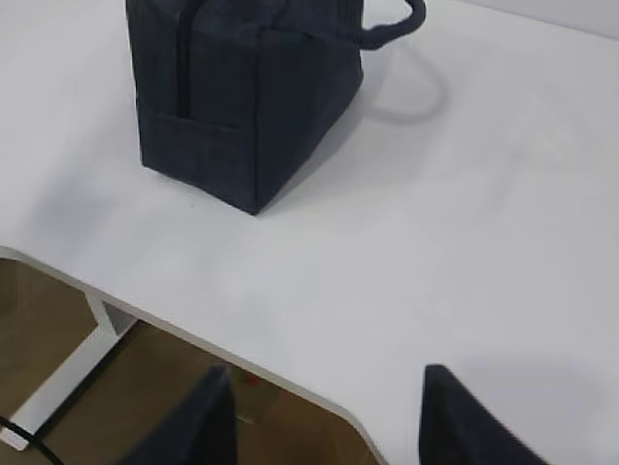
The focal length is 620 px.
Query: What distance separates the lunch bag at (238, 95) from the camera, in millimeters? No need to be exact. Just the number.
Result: 461
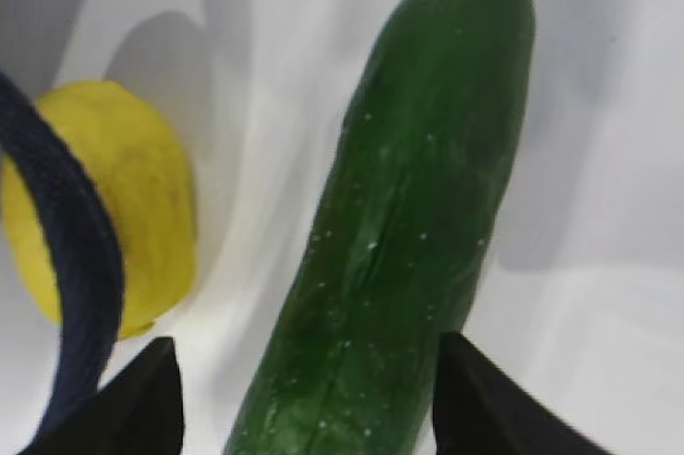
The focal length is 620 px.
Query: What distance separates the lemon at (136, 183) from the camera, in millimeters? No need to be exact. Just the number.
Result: 186
